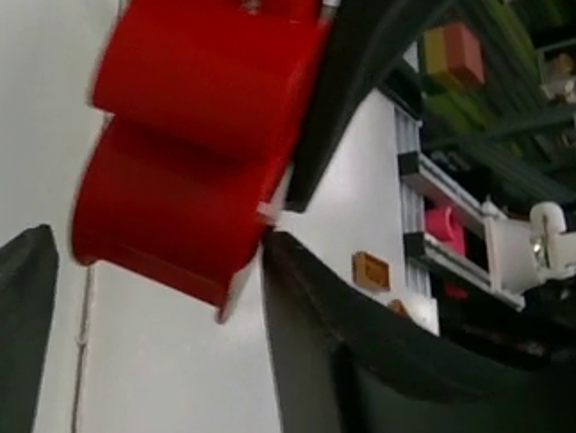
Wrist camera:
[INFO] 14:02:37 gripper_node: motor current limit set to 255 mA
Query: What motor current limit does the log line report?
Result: 255 mA
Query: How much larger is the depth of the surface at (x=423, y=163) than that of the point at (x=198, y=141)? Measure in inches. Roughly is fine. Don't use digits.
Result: thirty-two inches
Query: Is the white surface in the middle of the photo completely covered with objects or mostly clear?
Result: The white surface is mostly clear.
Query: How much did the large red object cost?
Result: Can't tell from the photo.
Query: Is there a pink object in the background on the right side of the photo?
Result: Yes, there is.
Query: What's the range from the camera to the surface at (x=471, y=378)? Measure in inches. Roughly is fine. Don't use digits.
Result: three inches
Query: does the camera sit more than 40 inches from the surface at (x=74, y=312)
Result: no
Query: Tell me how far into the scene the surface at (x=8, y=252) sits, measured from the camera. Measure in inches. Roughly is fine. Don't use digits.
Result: five inches
